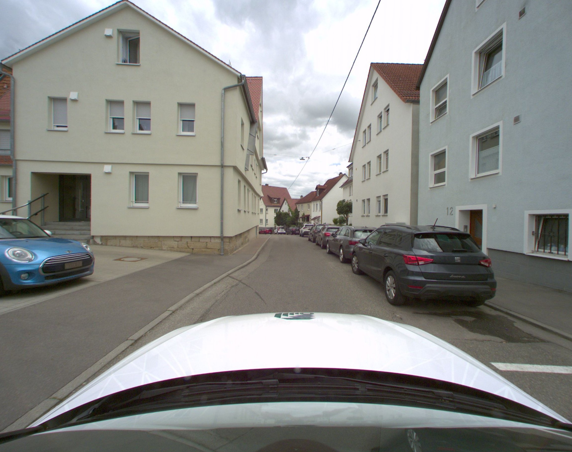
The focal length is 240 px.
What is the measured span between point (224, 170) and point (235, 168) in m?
0.63

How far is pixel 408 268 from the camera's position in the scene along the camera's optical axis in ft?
13.8

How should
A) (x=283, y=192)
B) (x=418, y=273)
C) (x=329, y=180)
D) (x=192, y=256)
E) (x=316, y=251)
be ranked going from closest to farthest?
(x=418, y=273)
(x=192, y=256)
(x=316, y=251)
(x=329, y=180)
(x=283, y=192)

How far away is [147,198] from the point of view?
35.3ft

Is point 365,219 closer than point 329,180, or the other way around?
point 365,219

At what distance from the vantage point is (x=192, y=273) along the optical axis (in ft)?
22.6

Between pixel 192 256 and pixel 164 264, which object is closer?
pixel 164 264

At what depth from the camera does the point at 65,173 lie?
33.2 ft

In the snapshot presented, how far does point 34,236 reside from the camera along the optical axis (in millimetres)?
5141

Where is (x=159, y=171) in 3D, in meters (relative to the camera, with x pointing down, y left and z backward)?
(-2.28, 5.31, -10.22)

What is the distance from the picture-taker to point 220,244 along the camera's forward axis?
34.8 feet

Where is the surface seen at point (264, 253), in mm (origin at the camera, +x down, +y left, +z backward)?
(1366, 1053, -12055)

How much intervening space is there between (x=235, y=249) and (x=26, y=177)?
883cm

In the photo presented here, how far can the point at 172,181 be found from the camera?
9.93m

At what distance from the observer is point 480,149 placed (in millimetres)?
7911

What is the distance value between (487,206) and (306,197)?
147 feet

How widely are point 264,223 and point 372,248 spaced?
194 feet

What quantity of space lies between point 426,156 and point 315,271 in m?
7.65

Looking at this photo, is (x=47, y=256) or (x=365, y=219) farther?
(x=365, y=219)

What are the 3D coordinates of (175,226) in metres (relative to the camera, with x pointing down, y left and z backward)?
(0.02, 4.49, -10.00)

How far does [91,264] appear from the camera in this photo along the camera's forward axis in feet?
17.7

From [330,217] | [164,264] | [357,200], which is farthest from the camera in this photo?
[330,217]

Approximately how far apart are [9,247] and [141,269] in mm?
2858
